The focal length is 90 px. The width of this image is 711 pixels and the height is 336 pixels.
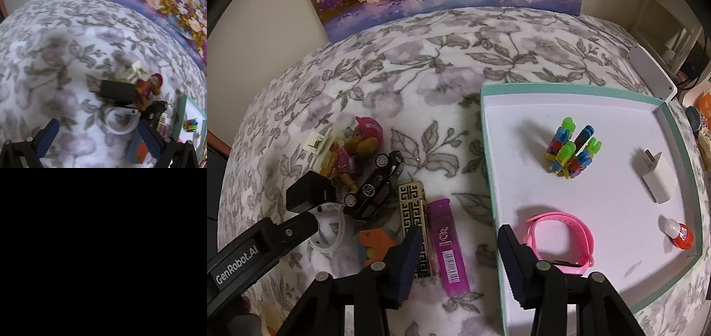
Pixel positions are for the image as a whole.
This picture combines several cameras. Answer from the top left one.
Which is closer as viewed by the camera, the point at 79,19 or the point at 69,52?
the point at 69,52

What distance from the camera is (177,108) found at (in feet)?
0.635

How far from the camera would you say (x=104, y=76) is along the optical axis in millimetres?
175

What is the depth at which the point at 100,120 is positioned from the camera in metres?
0.150

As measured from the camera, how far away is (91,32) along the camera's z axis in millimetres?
200

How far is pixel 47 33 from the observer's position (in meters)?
0.178

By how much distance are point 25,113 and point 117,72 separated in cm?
19.7

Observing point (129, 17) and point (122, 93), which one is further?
point (129, 17)

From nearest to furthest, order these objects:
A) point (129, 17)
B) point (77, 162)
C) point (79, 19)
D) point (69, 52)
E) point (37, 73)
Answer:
point (77, 162), point (37, 73), point (69, 52), point (79, 19), point (129, 17)

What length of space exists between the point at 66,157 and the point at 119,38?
0.926ft

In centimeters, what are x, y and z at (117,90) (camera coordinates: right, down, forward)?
(2.0, 0.9, 13.1)

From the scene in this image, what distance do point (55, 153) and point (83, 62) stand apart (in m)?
0.178

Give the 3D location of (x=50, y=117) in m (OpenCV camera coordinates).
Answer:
(-0.089, 0.056, 0.133)

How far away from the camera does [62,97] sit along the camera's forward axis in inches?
5.82

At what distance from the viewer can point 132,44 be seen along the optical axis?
0.715ft

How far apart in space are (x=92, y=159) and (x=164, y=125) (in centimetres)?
17.3

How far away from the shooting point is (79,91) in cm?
15.8
